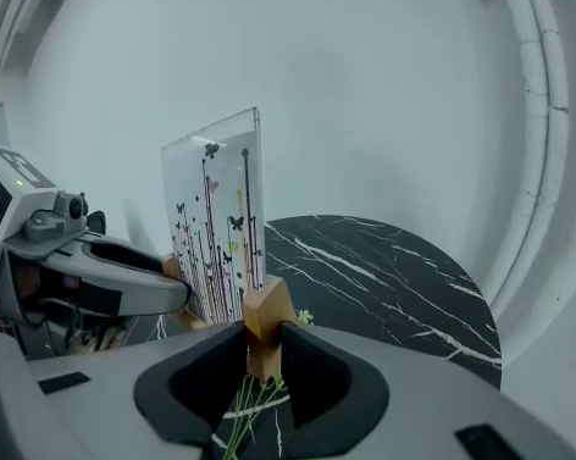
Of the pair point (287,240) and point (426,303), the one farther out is point (287,240).
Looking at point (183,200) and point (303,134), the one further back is point (303,134).
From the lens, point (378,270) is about 0.397 meters away.
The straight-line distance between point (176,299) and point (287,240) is 0.464 meters.
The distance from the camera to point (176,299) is 0.112 meters.
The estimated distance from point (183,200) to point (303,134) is 0.573 meters.
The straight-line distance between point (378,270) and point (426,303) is 0.125 meters.
